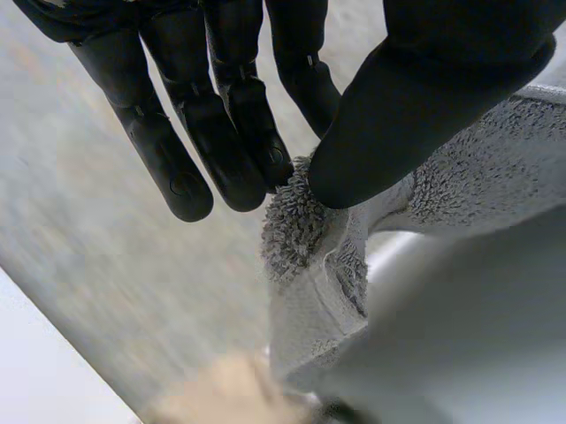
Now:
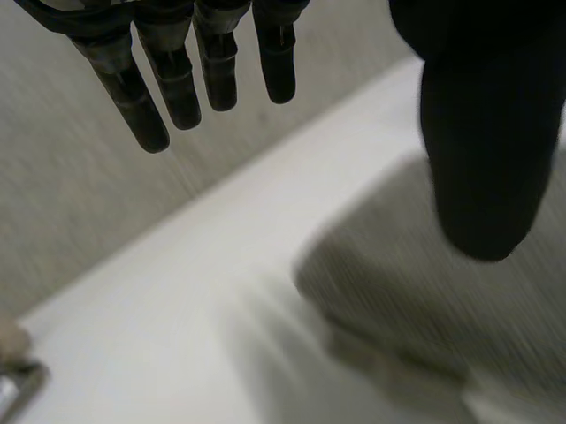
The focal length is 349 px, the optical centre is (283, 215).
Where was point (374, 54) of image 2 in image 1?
out of view
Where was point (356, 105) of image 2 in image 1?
out of view
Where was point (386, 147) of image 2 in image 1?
out of view
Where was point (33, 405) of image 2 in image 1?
out of view
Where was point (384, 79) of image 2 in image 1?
out of view
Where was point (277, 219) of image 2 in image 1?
out of view
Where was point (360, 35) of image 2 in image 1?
out of view
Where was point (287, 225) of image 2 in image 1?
out of view
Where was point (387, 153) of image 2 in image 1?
out of view
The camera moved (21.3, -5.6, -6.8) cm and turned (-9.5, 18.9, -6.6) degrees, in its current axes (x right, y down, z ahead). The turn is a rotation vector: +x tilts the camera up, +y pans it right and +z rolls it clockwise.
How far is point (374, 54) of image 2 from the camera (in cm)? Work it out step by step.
In image 1: out of view, so can't triangulate
Depth ≈ 84.1 cm
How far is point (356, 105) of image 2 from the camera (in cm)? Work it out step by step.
In image 1: out of view, so can't triangulate
Depth ≈ 75.0 cm
